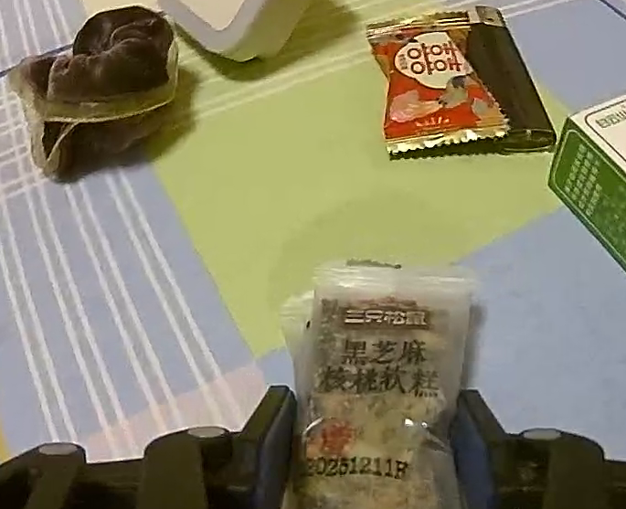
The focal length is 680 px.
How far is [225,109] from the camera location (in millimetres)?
248

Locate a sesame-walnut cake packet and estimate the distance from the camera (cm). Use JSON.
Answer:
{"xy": [379, 391], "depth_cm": 14.8}

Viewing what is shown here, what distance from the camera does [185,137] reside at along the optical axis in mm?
240

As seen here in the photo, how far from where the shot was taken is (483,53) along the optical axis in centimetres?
24.6

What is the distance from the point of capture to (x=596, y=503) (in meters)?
0.08

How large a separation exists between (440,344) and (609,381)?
0.198 feet

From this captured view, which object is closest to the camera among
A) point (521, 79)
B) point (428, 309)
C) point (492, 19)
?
point (428, 309)

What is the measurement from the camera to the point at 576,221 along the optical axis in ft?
0.70

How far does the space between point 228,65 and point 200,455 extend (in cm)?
19.7

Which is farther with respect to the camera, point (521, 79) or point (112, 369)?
point (521, 79)

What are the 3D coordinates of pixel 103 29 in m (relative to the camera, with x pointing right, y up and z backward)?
(-0.078, 0.082, -0.233)

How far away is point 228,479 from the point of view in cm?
10.3

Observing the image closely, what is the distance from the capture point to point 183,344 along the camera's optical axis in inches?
7.45

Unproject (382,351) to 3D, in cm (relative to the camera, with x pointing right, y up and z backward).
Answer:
(1.6, -2.2, -15.4)

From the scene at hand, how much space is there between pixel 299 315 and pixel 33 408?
80mm

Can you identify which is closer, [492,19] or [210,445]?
[210,445]

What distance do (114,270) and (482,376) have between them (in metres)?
0.11

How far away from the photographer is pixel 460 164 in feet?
0.75
